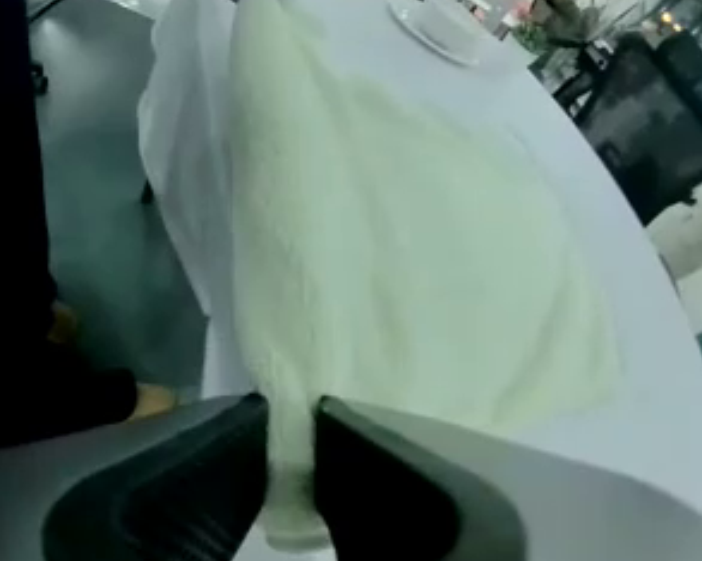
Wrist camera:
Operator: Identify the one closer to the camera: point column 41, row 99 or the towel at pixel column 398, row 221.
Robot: the towel at pixel column 398, row 221
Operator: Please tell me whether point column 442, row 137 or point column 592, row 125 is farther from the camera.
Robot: point column 592, row 125
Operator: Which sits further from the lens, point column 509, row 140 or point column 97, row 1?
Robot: point column 97, row 1
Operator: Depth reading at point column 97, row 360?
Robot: 71.4 centimetres
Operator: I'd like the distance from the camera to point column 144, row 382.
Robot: 75.7 centimetres
